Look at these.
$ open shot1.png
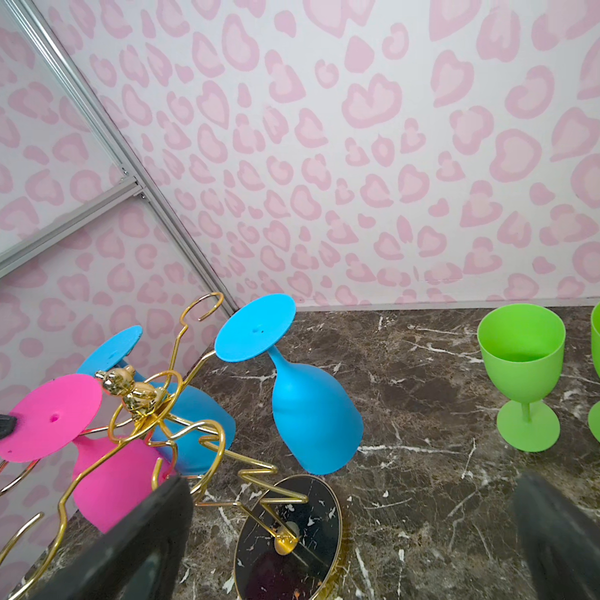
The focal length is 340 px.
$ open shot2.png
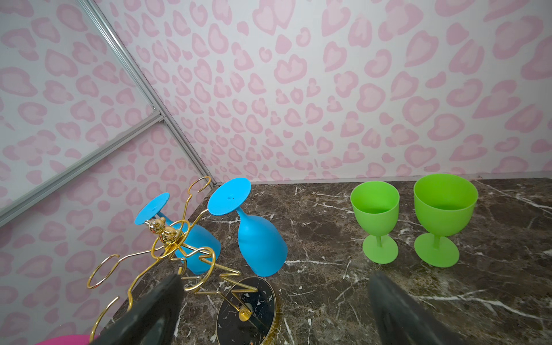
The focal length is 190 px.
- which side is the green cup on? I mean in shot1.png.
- right
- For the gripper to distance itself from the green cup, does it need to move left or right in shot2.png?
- left
